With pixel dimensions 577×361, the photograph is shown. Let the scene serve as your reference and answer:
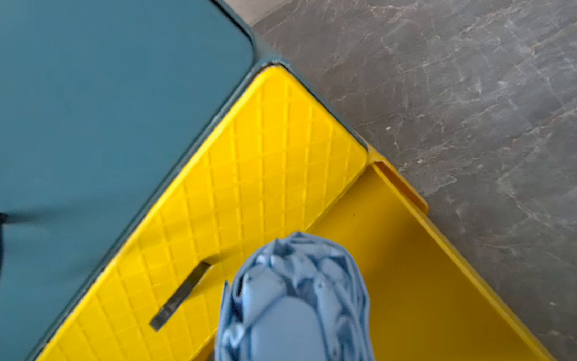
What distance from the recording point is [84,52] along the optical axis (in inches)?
3.48

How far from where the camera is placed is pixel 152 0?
0.09m

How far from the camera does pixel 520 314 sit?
0.17 meters

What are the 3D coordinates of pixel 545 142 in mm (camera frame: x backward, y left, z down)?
(-190, -137, -20)

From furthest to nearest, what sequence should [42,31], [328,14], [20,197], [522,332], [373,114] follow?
[328,14]
[373,114]
[522,332]
[20,197]
[42,31]

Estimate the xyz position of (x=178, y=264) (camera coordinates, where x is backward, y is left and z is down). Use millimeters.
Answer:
(-148, 46, 32)

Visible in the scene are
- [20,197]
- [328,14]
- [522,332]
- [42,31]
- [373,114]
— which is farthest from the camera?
[328,14]

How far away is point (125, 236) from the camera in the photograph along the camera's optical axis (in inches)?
5.09

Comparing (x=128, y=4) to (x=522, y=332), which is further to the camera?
(x=522, y=332)

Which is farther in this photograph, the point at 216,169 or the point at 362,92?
the point at 362,92

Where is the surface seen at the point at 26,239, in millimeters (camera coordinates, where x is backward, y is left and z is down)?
(-112, 84, 17)

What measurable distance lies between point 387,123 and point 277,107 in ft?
0.52

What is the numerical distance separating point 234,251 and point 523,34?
213 millimetres

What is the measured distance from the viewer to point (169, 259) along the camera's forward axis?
0.475ft

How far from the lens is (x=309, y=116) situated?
132 mm

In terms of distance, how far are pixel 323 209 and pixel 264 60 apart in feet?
0.25

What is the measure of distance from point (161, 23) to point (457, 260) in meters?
0.13

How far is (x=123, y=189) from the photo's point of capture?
0.383 feet

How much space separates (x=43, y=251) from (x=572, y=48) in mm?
270

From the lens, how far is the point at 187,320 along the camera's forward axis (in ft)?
0.56

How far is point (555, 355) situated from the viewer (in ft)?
0.52

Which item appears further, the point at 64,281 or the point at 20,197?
the point at 64,281

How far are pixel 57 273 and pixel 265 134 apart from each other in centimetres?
8.6
